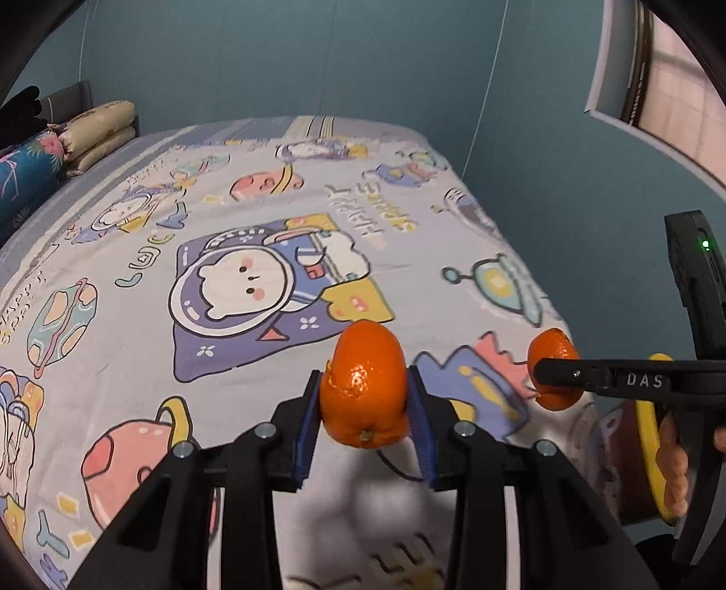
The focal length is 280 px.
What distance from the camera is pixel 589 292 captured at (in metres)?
0.600

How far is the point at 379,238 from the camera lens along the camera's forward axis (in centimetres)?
41.5

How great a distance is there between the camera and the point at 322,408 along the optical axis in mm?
104

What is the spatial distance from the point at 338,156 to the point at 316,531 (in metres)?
0.767

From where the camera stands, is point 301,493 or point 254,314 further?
point 254,314

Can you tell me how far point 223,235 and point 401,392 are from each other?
15.46 inches

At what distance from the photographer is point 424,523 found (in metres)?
0.166

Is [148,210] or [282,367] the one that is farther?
[148,210]

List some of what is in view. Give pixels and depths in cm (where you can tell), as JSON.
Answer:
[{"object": "blue floral pillow", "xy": [23, 177]}, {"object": "folded beige blanket", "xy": [98, 132]}, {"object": "bedsheet", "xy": [254, 236], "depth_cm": 38.9}]

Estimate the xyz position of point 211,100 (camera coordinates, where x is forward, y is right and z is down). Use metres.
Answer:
(1.055, -0.847, -1.164)

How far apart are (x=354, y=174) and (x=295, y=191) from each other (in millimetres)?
158

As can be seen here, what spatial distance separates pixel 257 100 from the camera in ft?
3.661

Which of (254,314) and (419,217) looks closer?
(254,314)

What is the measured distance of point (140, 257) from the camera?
0.332 m

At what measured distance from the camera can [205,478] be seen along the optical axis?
0.060 m

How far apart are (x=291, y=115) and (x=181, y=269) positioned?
4.343ft

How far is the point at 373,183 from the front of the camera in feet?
1.836

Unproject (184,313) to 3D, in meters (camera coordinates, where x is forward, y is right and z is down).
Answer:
(0.278, -0.209, 0.006)
